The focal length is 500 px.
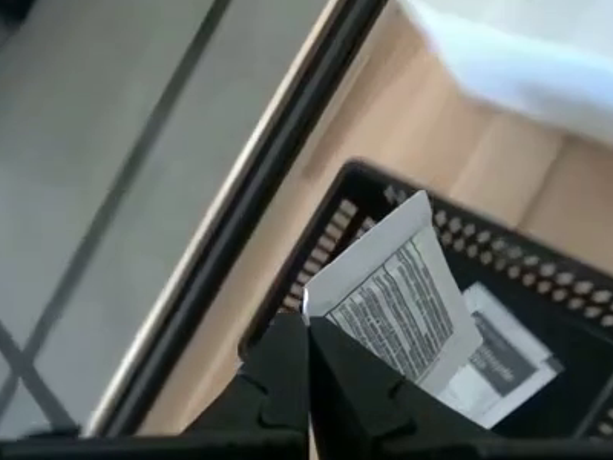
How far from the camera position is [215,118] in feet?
5.034

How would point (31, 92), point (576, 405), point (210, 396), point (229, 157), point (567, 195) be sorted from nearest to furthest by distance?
point (576, 405), point (567, 195), point (210, 396), point (229, 157), point (31, 92)

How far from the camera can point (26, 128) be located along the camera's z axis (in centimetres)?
198.8

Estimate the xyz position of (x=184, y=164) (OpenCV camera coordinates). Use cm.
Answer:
(-38.4, -20.4, 154.1)

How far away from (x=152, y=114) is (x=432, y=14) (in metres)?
1.604

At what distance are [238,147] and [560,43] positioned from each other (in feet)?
4.113

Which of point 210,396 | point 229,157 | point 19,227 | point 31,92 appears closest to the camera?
point 210,396

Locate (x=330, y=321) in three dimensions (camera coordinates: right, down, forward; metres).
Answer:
(0.005, 0.019, 0.103)

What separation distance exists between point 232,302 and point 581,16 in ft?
0.801

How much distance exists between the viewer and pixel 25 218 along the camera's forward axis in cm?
183.8

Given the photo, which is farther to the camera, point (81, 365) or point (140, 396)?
point (81, 365)

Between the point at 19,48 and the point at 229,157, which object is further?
the point at 19,48

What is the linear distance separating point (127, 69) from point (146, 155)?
39.3 centimetres

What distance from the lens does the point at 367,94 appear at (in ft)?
1.009

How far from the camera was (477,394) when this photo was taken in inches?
9.01

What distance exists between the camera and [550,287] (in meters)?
0.216

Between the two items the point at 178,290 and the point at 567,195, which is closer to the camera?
the point at 567,195

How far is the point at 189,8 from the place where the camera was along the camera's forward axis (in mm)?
1720

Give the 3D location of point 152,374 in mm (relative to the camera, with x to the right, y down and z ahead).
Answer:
(-99, 93, 307)

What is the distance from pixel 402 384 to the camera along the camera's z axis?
0.074 meters

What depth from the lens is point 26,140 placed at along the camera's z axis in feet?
6.453

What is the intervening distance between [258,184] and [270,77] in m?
1.247

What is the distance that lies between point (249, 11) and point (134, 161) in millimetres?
613
